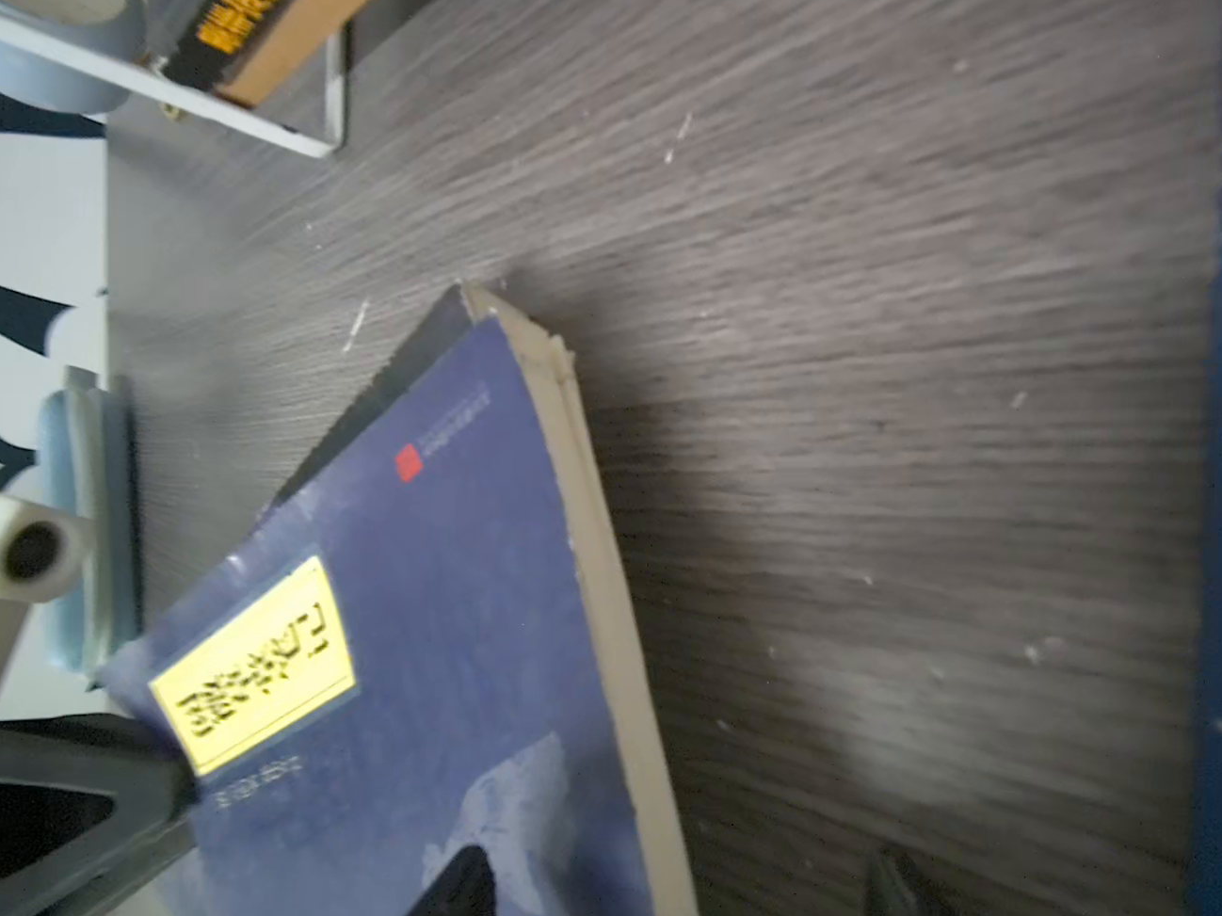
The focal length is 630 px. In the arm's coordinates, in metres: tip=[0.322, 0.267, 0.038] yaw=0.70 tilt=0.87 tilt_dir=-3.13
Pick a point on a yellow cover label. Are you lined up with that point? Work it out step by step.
Yellow cover label: pixel (253, 665)
Spot straight below the gripper: (674, 879)
Gap right in the picture ≈ -0.130 m
Gap up in the picture ≈ 0.018 m
Picture right, in the arm's axes = (cos(yaw), sin(yaw)) = (cos(0.70), sin(0.70)) = (0.765, 0.644)
Picture up, in the arm's axes = (-sin(yaw), cos(yaw)) = (-0.644, 0.765)
Move = gap right · picture right + gap up · picture up = -0.130 · (0.765, 0.644) + 0.018 · (-0.644, 0.765) = (-0.111, -0.070) m
Goal = tip + move = (0.322, 0.267) + (-0.111, -0.070) = (0.211, 0.197) m
Distance to move = √((-0.111)² + (-0.070)²) = 0.131 m
Lined up (within 0.02 m)? 0.131 ≥ 0.02, so no
